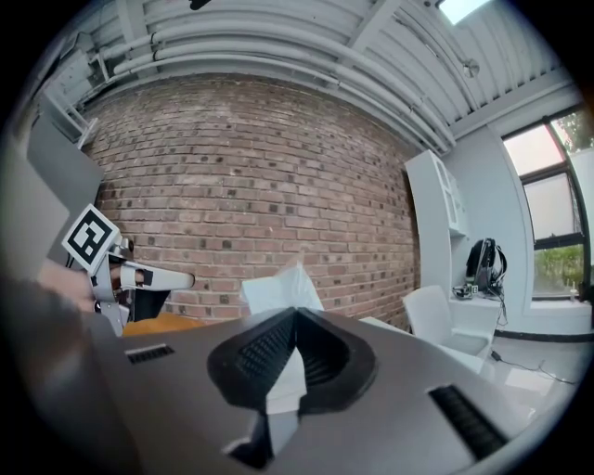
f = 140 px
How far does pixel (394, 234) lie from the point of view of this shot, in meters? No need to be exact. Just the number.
0.90
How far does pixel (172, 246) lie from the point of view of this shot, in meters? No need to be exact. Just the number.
0.48
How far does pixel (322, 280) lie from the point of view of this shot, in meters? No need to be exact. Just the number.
0.68
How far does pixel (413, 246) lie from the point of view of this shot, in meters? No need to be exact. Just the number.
0.97
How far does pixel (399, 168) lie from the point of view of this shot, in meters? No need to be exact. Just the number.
1.05
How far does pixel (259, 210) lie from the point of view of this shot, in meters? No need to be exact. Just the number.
0.62
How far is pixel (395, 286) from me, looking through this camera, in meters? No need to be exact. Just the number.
0.85
